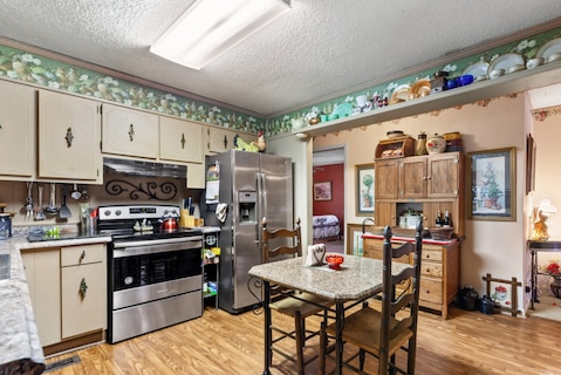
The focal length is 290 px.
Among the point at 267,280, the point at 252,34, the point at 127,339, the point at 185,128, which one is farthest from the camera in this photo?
the point at 185,128

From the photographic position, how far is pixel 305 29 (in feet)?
7.09

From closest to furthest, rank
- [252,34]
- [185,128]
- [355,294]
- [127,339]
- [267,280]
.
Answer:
[355,294]
[267,280]
[252,34]
[127,339]
[185,128]

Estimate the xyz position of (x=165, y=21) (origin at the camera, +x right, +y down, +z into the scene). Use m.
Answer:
(-0.79, -1.17, 2.20)

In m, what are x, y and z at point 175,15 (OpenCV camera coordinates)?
(-0.70, -1.18, 2.13)

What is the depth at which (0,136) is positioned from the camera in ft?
8.41

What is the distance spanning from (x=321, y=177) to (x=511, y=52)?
732cm

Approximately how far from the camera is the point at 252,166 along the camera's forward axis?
3.42m

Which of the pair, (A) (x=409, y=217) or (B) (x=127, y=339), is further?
(A) (x=409, y=217)

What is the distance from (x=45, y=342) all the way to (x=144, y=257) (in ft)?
2.90

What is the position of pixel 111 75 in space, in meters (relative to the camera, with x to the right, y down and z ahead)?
(-1.60, -1.08, 3.08)

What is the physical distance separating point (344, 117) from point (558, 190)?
3.18m

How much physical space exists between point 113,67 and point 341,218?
7.08 m

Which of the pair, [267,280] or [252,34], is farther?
[252,34]

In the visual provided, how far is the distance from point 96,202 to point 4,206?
0.64 metres

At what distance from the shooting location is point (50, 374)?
2.26m

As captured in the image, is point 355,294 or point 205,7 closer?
point 355,294

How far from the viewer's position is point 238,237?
3.29 m

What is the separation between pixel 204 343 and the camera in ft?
8.45

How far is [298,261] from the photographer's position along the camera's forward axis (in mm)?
2156

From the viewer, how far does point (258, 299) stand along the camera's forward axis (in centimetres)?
324

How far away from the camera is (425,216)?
3.38m

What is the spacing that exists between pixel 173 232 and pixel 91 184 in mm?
904
